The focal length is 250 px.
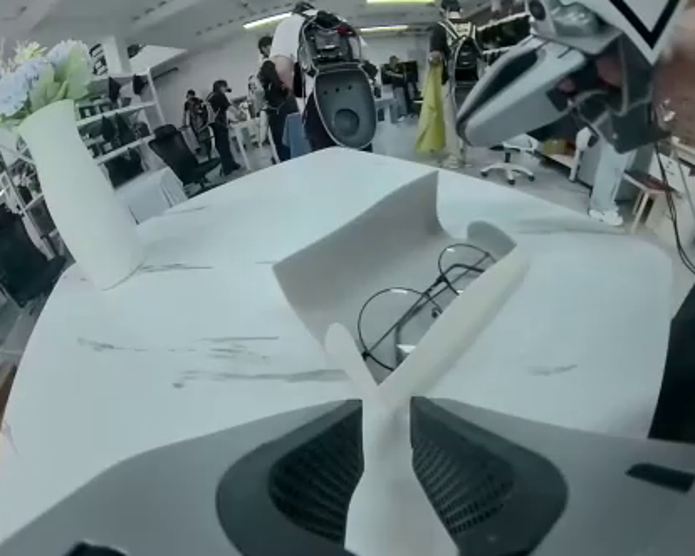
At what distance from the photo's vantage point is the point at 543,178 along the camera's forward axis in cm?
206.9

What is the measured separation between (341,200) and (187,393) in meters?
0.289

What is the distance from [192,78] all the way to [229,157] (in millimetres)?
2047

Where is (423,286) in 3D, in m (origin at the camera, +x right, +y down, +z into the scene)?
(0.054, 0.006, 0.172)

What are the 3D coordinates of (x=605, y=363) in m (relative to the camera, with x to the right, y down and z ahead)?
(0.153, 0.053, 0.101)

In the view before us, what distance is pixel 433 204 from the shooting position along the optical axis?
0.678 ft

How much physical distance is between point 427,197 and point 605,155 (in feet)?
7.063

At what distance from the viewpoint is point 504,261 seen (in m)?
0.167

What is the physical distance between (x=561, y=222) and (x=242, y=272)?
34.7 cm

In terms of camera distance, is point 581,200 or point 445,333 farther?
point 581,200

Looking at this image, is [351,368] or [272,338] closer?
[351,368]

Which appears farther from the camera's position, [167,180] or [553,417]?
[167,180]

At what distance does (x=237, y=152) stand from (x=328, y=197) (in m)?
4.682

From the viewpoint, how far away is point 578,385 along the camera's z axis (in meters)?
0.099

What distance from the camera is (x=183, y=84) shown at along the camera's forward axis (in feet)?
12.192

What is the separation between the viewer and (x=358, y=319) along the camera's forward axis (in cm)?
16.1

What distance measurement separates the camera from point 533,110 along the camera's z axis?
0.121 m

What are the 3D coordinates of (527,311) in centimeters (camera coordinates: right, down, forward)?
(12.3, 2.3, 14.5)

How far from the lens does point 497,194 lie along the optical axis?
0.284m

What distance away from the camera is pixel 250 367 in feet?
0.546

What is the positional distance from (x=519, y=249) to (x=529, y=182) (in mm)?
2682

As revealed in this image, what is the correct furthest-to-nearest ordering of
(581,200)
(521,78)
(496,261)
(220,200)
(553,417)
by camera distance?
(581,200), (220,200), (496,261), (521,78), (553,417)

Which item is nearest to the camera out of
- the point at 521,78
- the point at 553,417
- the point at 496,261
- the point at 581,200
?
the point at 553,417
